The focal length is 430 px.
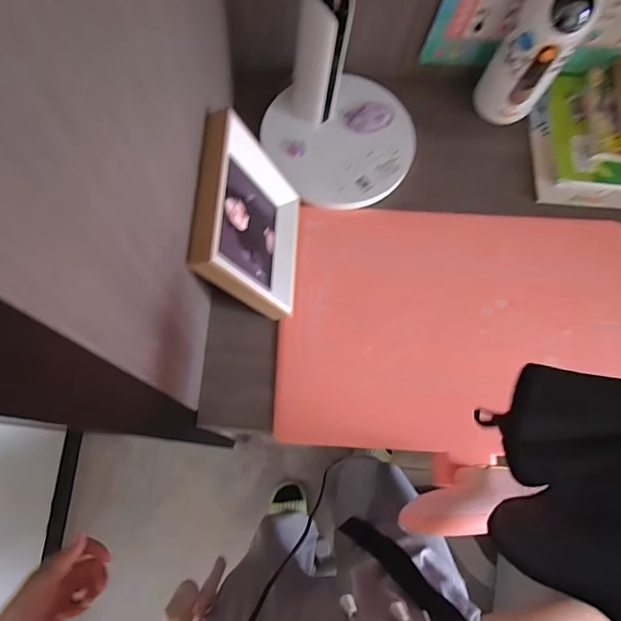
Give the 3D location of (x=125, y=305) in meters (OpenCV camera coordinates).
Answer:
(-0.114, -0.003, 0.257)

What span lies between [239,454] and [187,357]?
2.682 ft

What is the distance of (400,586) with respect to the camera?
45.3 cm

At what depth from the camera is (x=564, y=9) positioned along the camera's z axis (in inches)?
21.13

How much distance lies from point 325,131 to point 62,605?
2.113 ft

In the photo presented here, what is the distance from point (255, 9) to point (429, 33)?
23.8 centimetres

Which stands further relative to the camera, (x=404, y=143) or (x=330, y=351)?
(x=404, y=143)

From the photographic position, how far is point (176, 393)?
396 millimetres

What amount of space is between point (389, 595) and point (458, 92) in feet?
2.296

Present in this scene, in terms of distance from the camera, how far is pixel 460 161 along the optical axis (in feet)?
2.421

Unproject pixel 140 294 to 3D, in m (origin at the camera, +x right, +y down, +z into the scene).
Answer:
(-0.114, -0.011, 0.281)

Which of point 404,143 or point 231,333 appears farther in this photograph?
point 404,143

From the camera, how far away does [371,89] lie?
2.162 ft

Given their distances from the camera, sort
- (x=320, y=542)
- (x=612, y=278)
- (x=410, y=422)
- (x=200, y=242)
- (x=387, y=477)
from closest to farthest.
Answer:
(x=200, y=242)
(x=410, y=422)
(x=612, y=278)
(x=387, y=477)
(x=320, y=542)

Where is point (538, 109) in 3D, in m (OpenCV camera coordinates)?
(0.326, -0.288, 0.678)

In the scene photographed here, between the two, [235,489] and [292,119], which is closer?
[292,119]

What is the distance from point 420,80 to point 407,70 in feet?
0.167

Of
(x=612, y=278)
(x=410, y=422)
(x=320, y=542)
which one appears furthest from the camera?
(x=320, y=542)

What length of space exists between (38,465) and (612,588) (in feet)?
3.113

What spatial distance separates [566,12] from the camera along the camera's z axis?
538 millimetres

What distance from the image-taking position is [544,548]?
1.004 ft

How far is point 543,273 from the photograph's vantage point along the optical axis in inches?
23.51

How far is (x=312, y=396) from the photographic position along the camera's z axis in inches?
21.29
